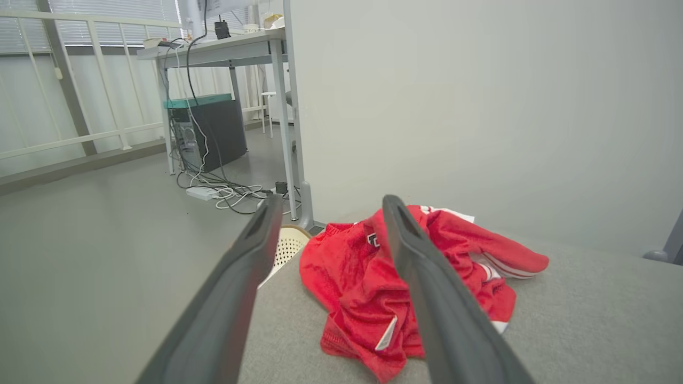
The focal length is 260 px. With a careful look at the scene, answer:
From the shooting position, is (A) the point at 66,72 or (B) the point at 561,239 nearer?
(B) the point at 561,239

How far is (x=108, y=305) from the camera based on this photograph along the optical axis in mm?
790

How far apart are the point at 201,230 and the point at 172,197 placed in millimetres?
517

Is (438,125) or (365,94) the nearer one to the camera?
(438,125)

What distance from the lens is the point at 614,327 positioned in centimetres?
23.6

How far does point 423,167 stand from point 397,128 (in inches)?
5.16

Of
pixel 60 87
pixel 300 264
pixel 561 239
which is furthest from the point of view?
pixel 60 87

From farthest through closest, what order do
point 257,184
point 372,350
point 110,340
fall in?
point 257,184, point 110,340, point 372,350

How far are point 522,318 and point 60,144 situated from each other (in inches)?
108.45

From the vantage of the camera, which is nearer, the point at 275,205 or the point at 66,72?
the point at 275,205

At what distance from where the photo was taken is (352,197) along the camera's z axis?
0.887m

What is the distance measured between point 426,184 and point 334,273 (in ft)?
1.688

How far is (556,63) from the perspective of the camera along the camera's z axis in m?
0.511

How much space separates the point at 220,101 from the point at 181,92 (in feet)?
3.004

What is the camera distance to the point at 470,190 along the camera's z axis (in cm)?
68.6

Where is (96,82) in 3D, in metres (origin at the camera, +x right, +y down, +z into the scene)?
(-1.850, -0.778, 1.883)

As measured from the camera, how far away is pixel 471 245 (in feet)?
0.860

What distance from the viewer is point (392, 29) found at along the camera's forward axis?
25.25 inches

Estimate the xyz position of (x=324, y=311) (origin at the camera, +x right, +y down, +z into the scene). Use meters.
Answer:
(-0.019, 0.140, 0.287)

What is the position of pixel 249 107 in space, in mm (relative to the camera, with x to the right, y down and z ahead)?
(-1080, -925, 3081)

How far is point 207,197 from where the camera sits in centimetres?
143.3

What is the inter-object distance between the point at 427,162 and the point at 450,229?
47.5 centimetres

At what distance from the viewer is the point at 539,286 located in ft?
0.961
